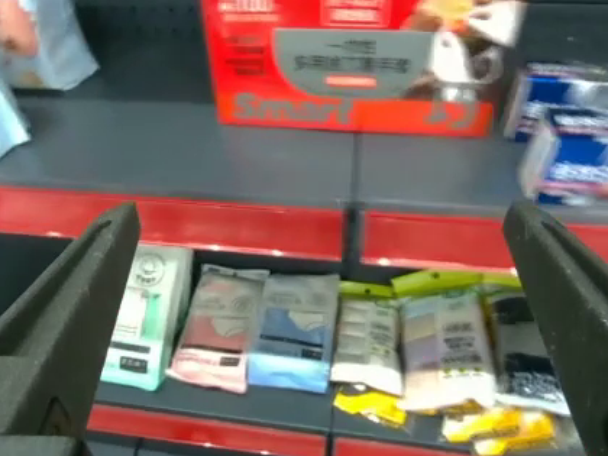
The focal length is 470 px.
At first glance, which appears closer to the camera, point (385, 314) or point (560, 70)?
point (560, 70)

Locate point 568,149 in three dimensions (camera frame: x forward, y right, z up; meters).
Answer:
(0.331, 0.174, 0.052)

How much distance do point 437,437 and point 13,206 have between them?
57.1 centimetres

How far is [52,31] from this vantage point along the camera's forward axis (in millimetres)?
463

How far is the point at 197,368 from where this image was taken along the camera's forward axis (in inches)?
26.96

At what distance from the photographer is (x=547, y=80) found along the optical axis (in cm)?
39.2

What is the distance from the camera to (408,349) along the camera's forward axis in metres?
0.704

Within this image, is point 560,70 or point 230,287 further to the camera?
point 230,287

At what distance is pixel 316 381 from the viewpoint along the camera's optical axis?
68.0 cm

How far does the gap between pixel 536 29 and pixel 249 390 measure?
57.9 cm

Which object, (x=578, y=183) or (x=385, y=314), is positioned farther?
(x=385, y=314)

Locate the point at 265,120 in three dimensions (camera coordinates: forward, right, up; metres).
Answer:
(0.438, -0.037, 0.097)

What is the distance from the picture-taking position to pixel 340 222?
1.190 feet

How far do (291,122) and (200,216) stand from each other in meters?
0.127

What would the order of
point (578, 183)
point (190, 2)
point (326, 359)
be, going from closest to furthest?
1. point (578, 183)
2. point (190, 2)
3. point (326, 359)

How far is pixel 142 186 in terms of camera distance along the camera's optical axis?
1.240 ft

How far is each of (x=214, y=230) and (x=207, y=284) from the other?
1.367 feet

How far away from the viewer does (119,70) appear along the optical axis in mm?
532

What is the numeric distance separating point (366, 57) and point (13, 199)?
0.315m

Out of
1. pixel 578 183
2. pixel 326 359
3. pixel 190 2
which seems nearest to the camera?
pixel 578 183

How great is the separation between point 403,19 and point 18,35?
0.362 meters

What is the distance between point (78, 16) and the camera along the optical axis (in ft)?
1.877

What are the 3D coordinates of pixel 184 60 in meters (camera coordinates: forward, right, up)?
(0.550, -0.140, 0.193)
